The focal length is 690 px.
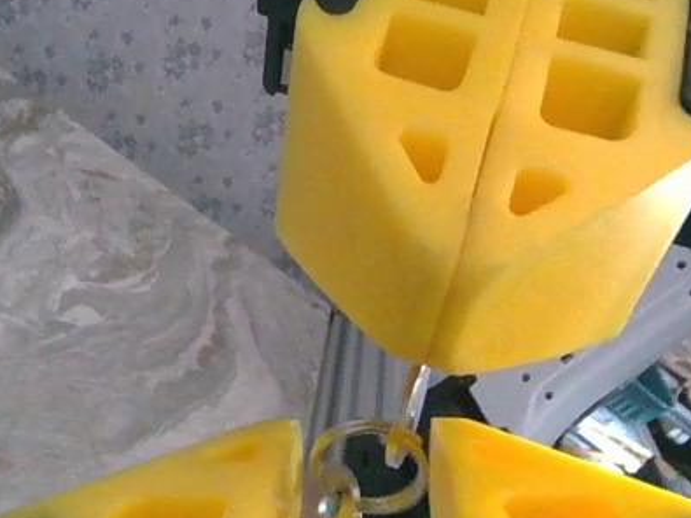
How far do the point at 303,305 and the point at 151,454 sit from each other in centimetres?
28.1

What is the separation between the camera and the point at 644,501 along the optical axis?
69 mm

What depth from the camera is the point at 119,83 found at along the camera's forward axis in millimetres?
722

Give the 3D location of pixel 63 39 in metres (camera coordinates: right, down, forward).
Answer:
(-0.296, -0.230, 0.704)

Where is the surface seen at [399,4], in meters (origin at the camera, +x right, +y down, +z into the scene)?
(0.006, -0.030, 0.078)

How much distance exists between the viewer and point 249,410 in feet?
1.808

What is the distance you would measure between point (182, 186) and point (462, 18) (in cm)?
72.4

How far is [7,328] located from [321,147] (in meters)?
0.439

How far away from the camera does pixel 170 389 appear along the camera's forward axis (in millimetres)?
511

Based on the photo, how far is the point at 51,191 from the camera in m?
0.577

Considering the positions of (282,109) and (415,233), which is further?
(282,109)

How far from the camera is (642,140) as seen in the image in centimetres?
7.1

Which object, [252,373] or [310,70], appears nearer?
[310,70]

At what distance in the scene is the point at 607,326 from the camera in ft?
0.282

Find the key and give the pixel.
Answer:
(415,391)

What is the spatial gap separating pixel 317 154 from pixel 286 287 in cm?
64.3

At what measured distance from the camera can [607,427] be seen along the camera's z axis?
1009 mm

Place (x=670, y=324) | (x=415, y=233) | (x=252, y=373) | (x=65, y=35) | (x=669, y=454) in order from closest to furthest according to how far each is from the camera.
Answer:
(x=415, y=233) < (x=670, y=324) < (x=252, y=373) < (x=65, y=35) < (x=669, y=454)
